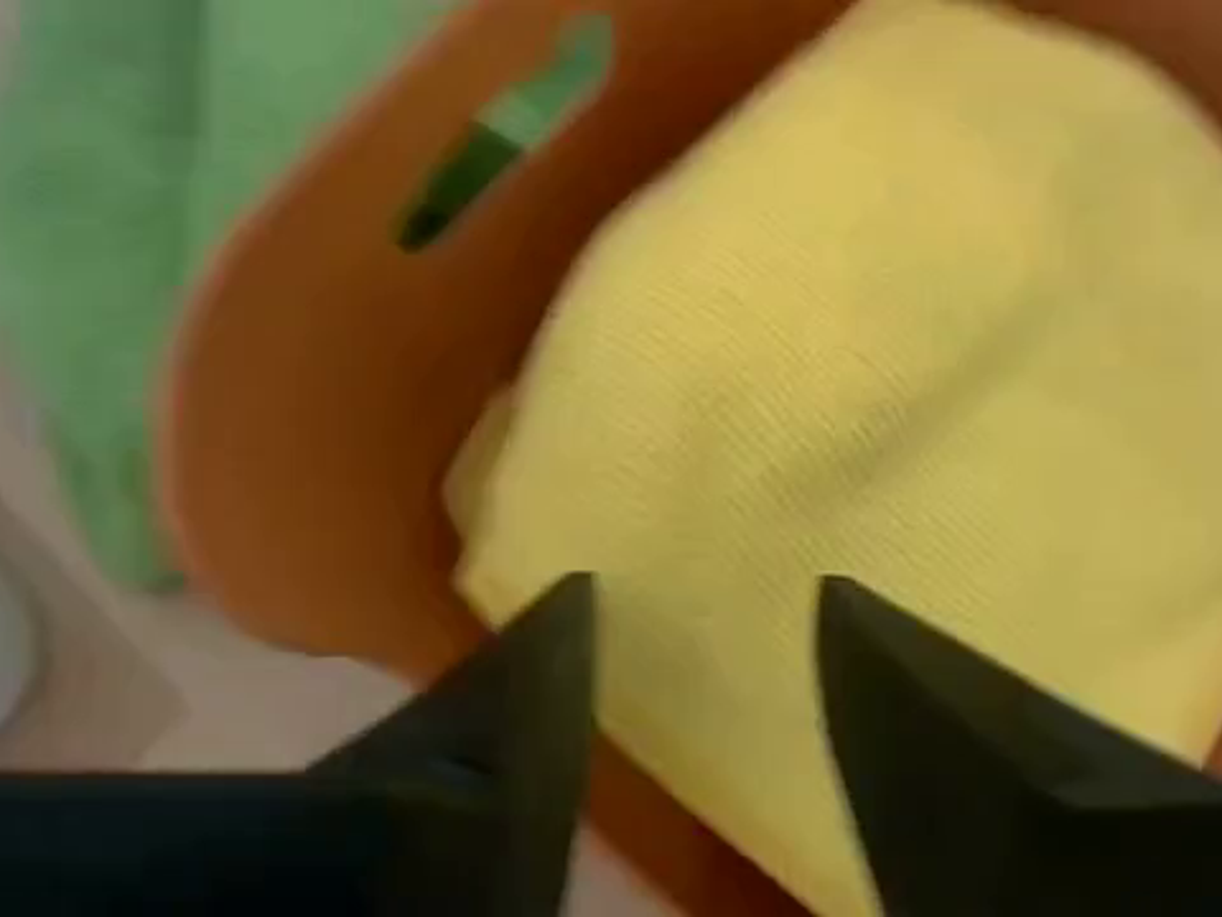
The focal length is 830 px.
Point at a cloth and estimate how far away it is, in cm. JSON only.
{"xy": [963, 357], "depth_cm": 13.5}
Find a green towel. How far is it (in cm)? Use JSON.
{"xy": [164, 98], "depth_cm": 19.6}
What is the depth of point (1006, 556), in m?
0.137
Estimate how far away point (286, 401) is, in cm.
13.1
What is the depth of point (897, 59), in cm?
14.5
